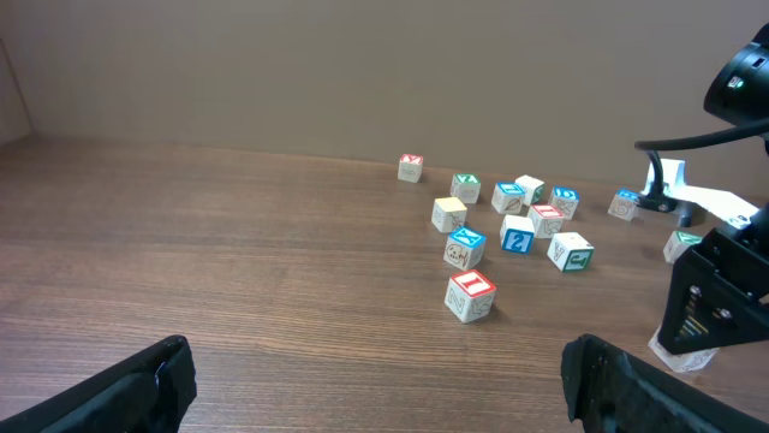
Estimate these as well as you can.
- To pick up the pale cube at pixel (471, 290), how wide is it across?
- 1.8 inches
